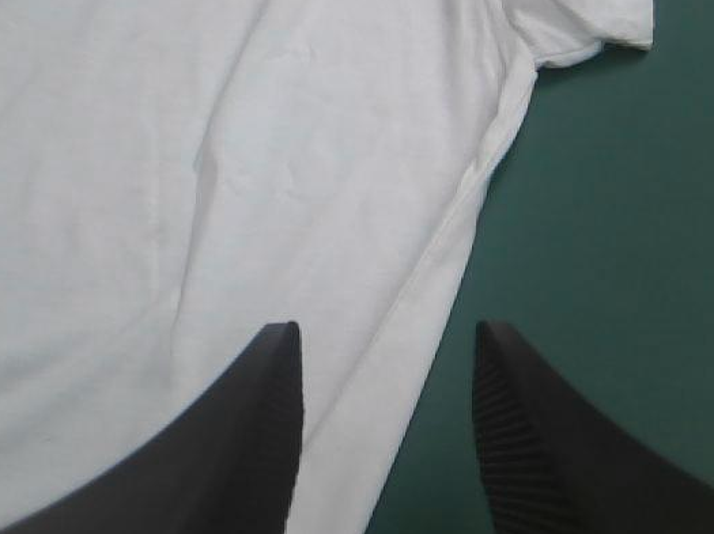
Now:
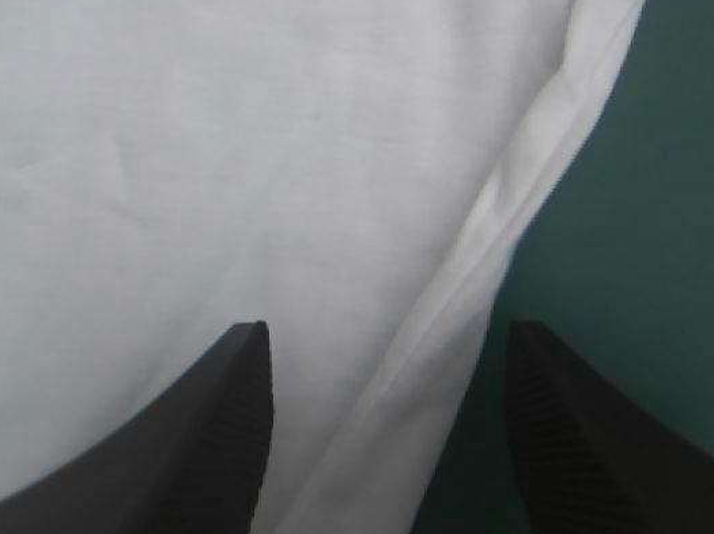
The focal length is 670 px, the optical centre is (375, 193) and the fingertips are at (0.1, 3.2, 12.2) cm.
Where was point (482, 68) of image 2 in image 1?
[462, 122]
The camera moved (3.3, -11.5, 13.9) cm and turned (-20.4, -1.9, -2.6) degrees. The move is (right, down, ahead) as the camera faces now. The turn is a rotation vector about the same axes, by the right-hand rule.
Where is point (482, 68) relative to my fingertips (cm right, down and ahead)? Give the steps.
Match in image 1: (462, 122)
Lens distortion: small
With the camera's turn undone = (462, 122) rotated by (20.4, 1.9, 2.6) degrees = (505, -136)
Parallax in y = -136 - 68 = -204 px
Pixels from centre = -136 - 193 = -329 px
Depth = (focal length * move down - pixels from centre * move ahead) / parallax = (670 * (-11.5) - (-329) * 13.9) / (-204) = (-7705 - (-4573.1)) / (-204) = -3131.9 / (-204) = 15.4 cm
Right of the camera = (x - centre x) * depth / focal length = (482 - 375) * 15.4 / 670 = 2.5 cm
Down from the camera = (y - centre y) * depth / focal length = (68 - 193) * 15.4 / 670 = -2.9 cm
Offset = (right, down, depth) - fingertips = (2.5, -2.9, 15.4) - (0.1, 3.2, 12.2) = (2.4, -6.1, 3.2) cm
Between the fingers? no
